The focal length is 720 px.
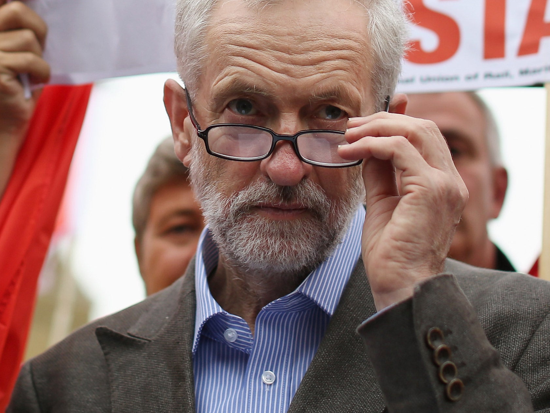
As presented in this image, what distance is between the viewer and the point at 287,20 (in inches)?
88.7

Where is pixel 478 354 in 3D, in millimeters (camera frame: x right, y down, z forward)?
(492, 357, 1739)

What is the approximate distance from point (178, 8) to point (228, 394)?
1.39 m

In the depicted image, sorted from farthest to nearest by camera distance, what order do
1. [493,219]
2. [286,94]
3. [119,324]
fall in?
[493,219] > [119,324] > [286,94]

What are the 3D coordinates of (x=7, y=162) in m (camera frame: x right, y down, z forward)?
(-1.16, -0.19, 3.12)

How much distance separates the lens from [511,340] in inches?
83.2

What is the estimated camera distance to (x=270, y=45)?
2.24 meters

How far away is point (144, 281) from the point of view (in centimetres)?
400

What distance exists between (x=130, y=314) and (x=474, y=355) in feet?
4.76

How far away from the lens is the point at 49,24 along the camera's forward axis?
321cm

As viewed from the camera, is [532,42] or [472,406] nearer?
[472,406]

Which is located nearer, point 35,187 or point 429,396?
point 429,396

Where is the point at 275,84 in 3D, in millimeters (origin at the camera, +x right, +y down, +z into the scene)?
(2, -376, 2201)

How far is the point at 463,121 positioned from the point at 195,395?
222 cm

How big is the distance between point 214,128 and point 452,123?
6.17 feet

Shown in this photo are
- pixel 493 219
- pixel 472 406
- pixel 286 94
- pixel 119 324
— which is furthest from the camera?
pixel 493 219

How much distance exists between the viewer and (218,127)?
2.29m

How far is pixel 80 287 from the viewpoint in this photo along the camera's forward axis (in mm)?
25028

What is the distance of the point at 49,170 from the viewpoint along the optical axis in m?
3.17

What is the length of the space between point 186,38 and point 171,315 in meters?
0.98

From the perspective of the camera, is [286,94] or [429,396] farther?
[286,94]

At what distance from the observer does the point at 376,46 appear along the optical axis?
7.77 feet

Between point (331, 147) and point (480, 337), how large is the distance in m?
0.73
